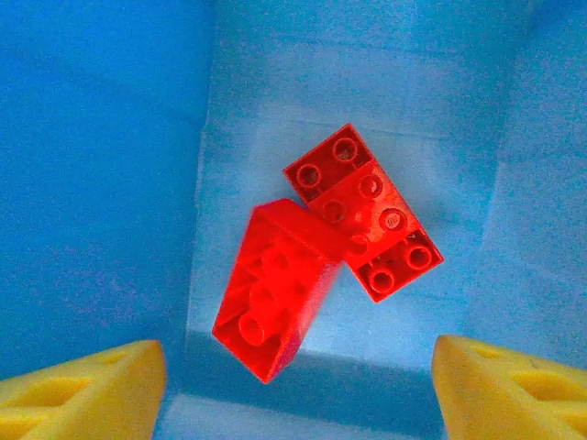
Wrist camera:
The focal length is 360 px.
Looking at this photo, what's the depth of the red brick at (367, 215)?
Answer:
Roughly 13.4 centimetres.
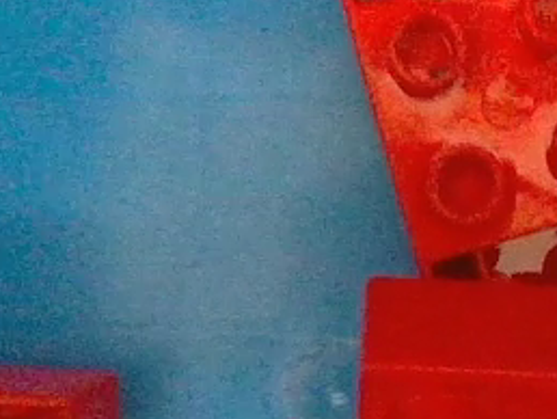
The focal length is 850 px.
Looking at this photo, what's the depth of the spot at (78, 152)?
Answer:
Roughly 12.6 centimetres.
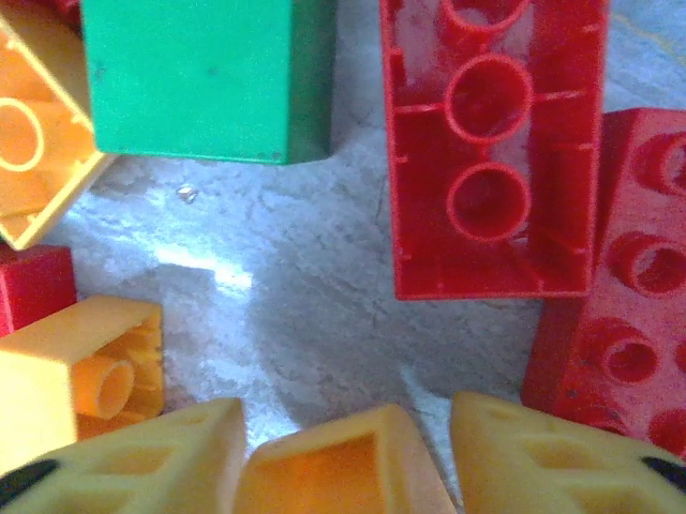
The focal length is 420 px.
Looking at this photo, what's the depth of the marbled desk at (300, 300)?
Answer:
Roughly 10.1 centimetres.
